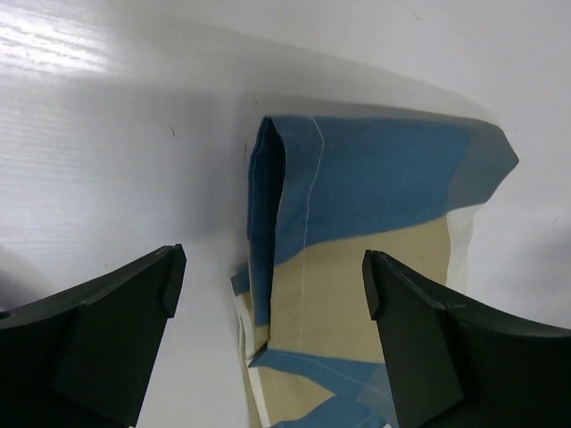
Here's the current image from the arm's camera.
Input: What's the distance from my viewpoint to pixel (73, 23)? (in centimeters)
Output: About 16.2 centimetres
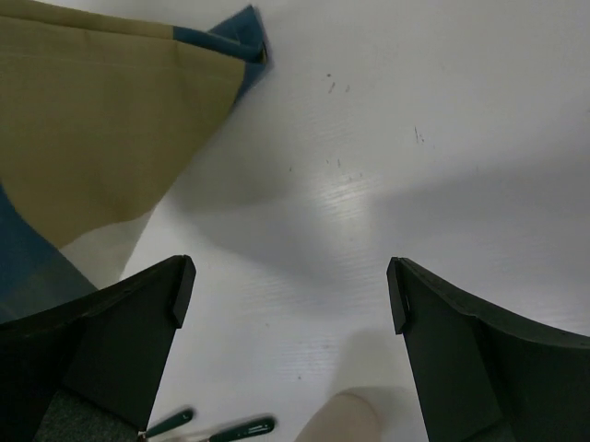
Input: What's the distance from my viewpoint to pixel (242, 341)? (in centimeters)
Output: About 38.0 centimetres
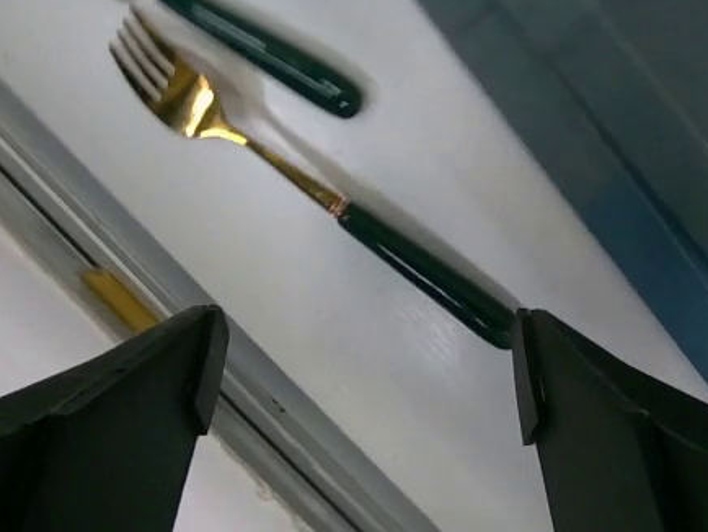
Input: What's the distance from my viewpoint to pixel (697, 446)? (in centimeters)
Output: About 6.9 centimetres
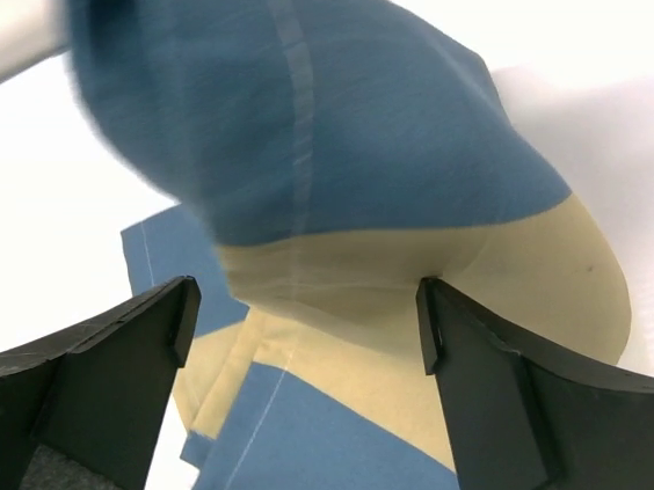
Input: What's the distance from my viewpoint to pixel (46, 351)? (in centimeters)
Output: About 8.7 centimetres
